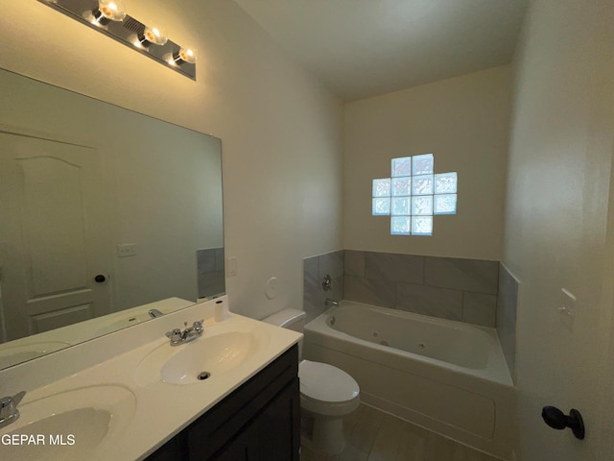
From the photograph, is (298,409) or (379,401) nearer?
(298,409)

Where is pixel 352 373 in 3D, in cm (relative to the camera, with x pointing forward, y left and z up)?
(195, -37, -117)

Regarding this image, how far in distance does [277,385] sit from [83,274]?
0.90m

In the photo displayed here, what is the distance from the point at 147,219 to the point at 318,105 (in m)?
1.87

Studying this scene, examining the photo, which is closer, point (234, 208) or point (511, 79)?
point (234, 208)

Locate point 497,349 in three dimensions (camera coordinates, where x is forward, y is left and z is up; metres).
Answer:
(1.89, -1.52, -0.94)

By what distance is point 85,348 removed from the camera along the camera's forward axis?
896mm

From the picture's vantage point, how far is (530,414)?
45.6 inches

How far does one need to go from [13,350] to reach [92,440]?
1.32ft

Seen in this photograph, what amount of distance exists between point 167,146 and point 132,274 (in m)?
0.64

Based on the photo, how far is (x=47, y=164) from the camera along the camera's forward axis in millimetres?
825

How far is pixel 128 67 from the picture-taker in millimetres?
1027

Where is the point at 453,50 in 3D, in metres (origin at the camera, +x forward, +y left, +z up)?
(1.85, -1.14, 1.40)

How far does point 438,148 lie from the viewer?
2312mm

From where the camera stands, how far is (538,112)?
120cm

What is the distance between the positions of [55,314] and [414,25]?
8.10 feet

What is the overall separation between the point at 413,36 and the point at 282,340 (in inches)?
86.0

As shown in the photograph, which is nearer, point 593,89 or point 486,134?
point 593,89

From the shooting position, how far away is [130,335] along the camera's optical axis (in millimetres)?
1027

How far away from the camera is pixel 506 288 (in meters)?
1.77

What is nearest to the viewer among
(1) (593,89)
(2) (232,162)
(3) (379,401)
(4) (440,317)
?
(1) (593,89)

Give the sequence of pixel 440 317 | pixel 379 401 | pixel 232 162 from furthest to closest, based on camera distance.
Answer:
pixel 440 317 → pixel 379 401 → pixel 232 162

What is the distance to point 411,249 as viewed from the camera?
8.21 ft
